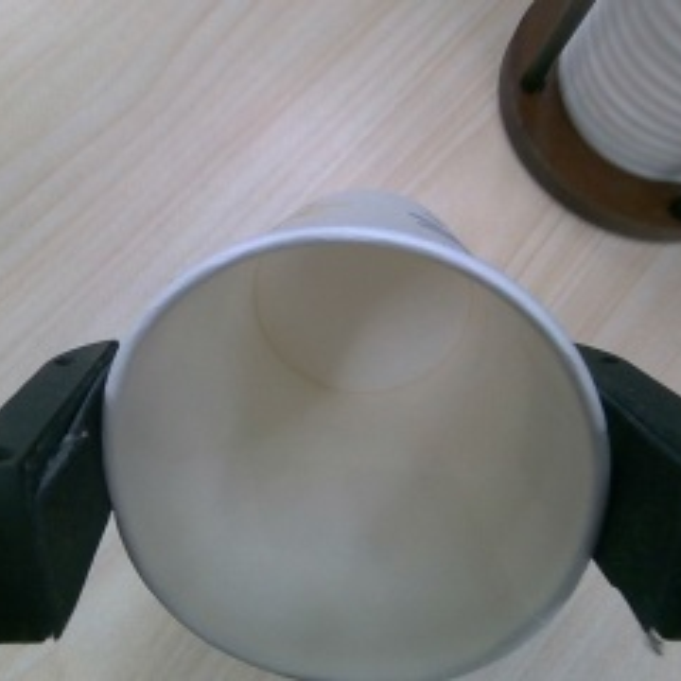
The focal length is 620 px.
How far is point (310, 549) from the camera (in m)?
0.097
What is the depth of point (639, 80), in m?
0.174
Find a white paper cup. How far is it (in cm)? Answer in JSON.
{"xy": [356, 418], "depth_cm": 13.4}
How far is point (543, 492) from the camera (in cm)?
8.4
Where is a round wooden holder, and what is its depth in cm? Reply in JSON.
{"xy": [617, 200], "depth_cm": 20.1}
